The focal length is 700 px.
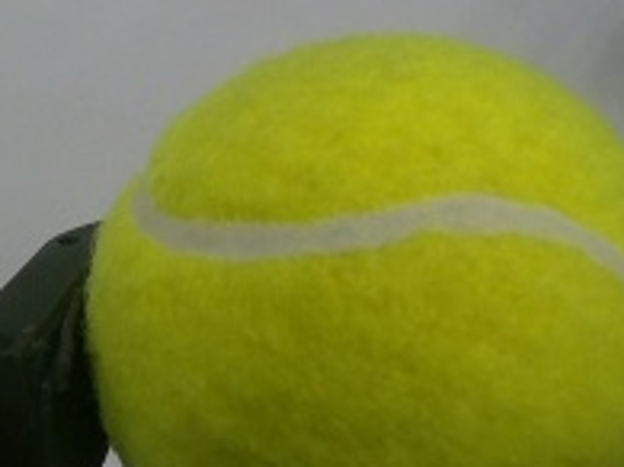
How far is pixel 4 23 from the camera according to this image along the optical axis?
22.6 cm

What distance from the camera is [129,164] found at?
0.709 feet

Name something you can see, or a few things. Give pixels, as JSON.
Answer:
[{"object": "ball", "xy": [392, 327]}]

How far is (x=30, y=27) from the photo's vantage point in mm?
228

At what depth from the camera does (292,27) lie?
253 mm

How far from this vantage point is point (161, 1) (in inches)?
9.60

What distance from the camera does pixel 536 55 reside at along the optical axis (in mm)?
275

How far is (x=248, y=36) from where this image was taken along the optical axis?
0.247 meters

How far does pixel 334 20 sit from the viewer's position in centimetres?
25.9

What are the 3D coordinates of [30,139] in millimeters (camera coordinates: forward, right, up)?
(212, -87, 29)
